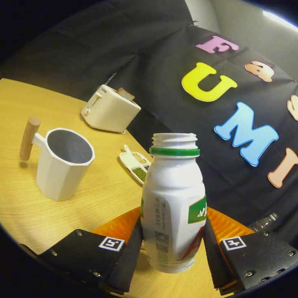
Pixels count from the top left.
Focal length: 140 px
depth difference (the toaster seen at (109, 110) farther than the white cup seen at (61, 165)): 318 millimeters
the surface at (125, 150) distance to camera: 536 millimeters
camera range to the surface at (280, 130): 464 millimeters
